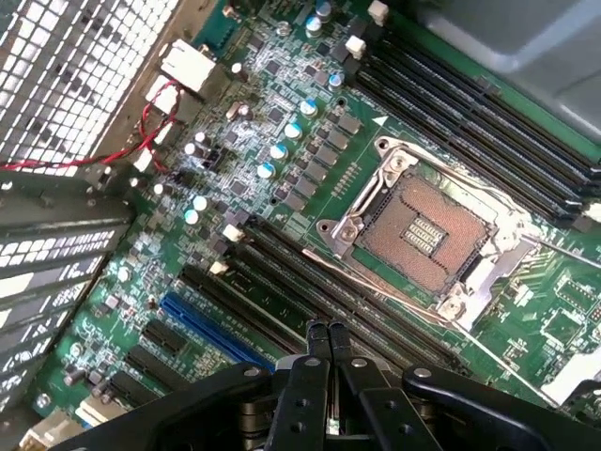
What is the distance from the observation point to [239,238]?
20.0cm

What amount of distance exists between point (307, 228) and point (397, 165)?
60 mm

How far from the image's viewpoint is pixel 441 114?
0.197 m

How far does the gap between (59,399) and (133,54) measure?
0.214 metres

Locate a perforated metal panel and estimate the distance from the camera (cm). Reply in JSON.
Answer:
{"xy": [84, 67], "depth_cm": 14.6}

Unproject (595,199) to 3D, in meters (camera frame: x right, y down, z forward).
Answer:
(0.149, -0.015, 0.184)

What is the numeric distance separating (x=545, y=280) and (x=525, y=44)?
0.121m

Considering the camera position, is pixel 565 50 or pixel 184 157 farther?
pixel 184 157

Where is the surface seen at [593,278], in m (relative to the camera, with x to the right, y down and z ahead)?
(0.159, 0.026, 0.198)

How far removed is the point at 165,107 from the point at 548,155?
20.1cm

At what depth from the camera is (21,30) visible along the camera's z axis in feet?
0.375

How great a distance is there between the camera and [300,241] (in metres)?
0.211

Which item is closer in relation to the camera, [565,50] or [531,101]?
[565,50]

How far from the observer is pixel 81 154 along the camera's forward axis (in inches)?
6.95

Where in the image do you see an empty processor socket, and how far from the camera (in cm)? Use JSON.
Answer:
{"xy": [427, 229], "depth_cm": 20.3}

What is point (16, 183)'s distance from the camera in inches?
6.00

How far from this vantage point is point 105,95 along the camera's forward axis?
166mm

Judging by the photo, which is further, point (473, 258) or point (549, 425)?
point (473, 258)

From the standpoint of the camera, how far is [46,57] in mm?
128
